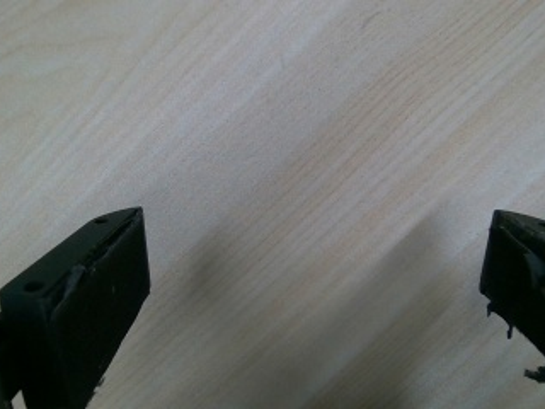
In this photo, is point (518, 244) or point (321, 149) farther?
point (321, 149)

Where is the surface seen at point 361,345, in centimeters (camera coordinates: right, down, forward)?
(2.7, 4.2, 10.9)

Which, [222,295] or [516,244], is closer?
[516,244]

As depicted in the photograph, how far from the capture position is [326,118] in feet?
0.39

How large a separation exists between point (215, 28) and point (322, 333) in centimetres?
10.5

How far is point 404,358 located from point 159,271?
0.08m

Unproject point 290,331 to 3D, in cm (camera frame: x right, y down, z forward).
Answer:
(0.5, 3.8, 11.1)

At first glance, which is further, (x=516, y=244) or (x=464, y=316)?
(x=464, y=316)

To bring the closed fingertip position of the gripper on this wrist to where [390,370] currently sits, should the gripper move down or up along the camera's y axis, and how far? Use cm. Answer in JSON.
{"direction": "down", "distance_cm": 4.2}

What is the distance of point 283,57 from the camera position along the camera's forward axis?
0.401 feet

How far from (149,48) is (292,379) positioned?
11.6 centimetres

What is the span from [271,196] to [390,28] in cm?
6.8

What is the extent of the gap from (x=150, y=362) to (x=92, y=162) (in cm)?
6.6

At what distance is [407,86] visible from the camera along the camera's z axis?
118 mm

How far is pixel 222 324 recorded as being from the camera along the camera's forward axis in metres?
0.11

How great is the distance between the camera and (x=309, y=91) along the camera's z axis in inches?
4.73

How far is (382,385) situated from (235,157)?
82 mm

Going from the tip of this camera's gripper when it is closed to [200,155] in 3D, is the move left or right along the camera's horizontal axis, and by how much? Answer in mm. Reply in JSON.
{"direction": "left", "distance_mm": 36}

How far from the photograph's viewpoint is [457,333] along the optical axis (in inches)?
4.25

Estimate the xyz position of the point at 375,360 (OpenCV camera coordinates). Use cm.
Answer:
(3.1, 4.6, 10.9)

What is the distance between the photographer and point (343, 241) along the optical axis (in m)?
0.11

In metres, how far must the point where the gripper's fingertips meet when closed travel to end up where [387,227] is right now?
0.02

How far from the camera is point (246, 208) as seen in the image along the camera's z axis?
0.12 m

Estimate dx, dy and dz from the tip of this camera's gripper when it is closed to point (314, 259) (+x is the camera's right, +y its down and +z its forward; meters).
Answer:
(0.001, 0.009, 0.000)

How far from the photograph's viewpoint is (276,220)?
11.6 cm
